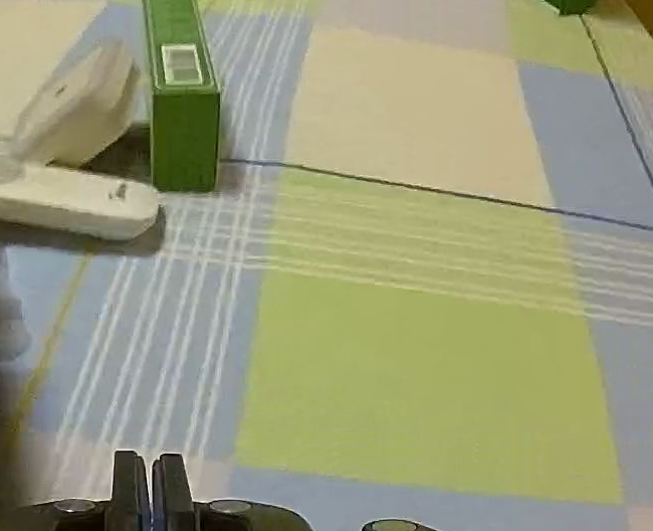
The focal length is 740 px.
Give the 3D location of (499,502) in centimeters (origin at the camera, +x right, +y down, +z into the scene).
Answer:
(6.4, 8.1, 25.3)

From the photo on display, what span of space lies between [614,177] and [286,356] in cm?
24.9

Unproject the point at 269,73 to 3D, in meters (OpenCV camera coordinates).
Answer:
(-0.031, -0.115, 0.444)

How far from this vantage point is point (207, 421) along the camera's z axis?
258 millimetres

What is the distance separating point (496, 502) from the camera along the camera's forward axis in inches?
9.94

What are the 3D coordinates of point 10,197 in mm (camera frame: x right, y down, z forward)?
(-130, -29, 291)

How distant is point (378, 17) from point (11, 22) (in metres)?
0.26

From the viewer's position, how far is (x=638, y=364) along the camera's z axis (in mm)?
315

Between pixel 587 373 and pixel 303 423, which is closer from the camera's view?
pixel 303 423

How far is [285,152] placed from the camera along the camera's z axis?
1.266ft

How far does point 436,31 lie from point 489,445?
345 millimetres

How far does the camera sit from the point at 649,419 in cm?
29.1

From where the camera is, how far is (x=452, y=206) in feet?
1.23

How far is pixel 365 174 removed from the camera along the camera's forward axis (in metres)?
0.38

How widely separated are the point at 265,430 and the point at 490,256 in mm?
148

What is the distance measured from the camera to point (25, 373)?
0.26m

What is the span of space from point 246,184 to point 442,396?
0.475 feet

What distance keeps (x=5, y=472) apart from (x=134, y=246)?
0.401 ft

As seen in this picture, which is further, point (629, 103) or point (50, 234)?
point (629, 103)

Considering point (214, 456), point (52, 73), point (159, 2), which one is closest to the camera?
point (214, 456)

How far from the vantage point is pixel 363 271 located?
0.33m

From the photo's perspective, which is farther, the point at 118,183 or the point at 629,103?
the point at 629,103

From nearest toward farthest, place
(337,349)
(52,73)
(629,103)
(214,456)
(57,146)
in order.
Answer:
(214,456)
(337,349)
(57,146)
(52,73)
(629,103)
